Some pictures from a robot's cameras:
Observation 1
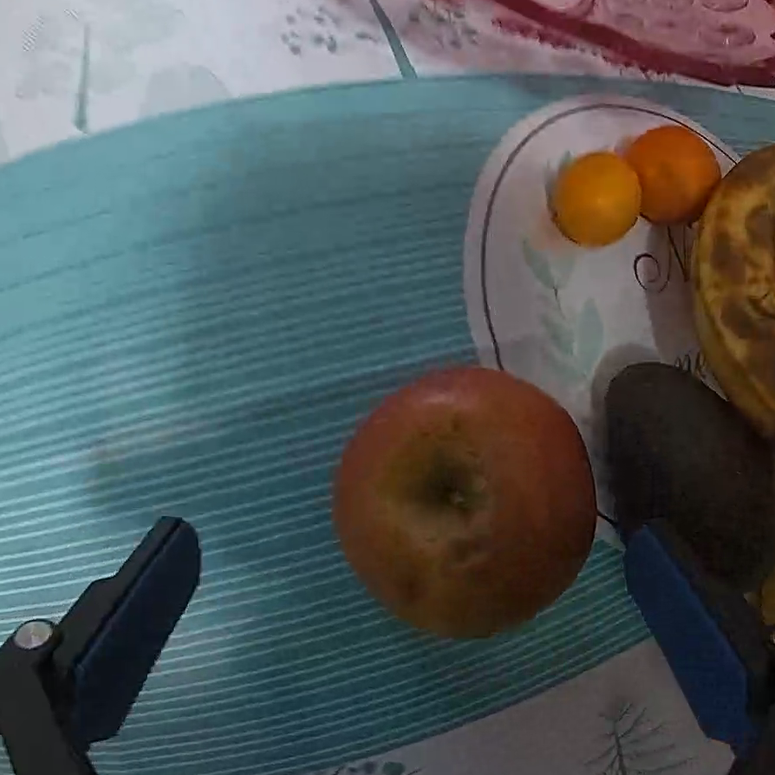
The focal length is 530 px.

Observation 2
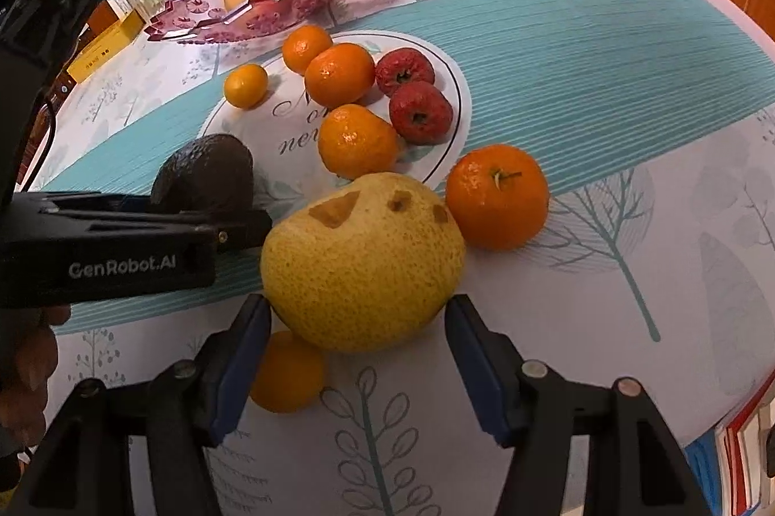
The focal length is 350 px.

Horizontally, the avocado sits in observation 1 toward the right.
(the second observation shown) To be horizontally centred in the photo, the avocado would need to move right.
